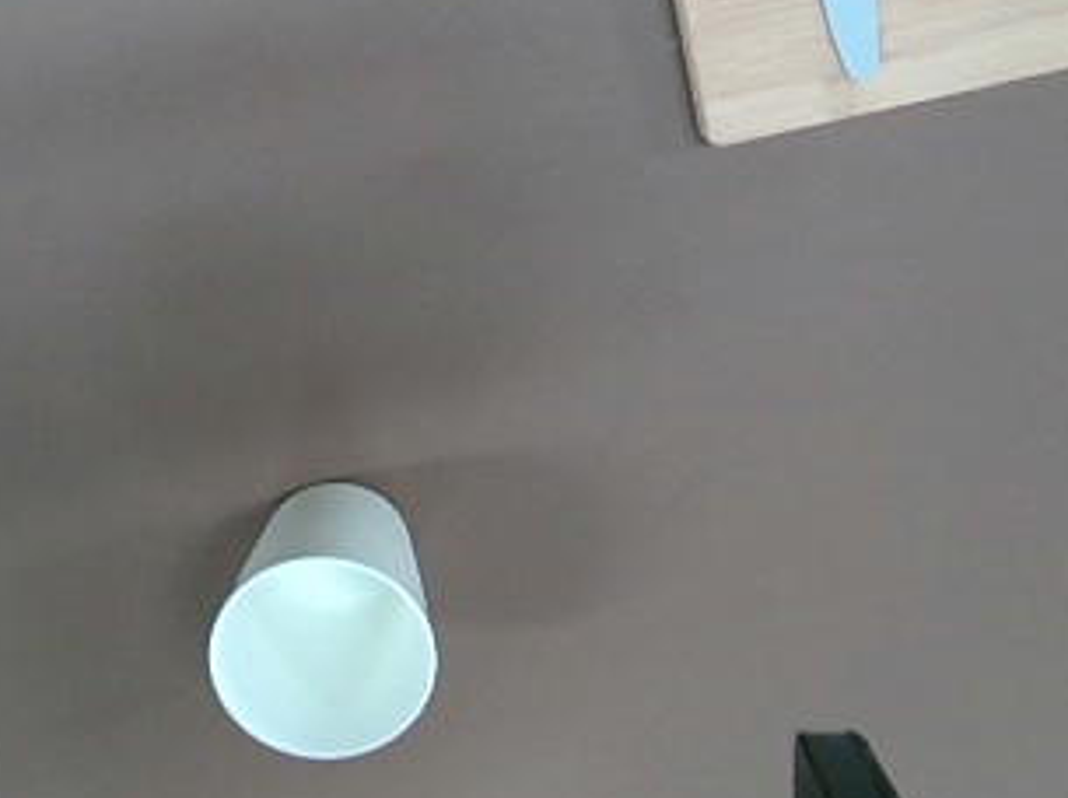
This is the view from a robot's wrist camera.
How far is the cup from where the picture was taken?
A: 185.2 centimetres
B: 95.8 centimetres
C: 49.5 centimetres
C
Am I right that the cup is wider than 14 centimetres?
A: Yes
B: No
B
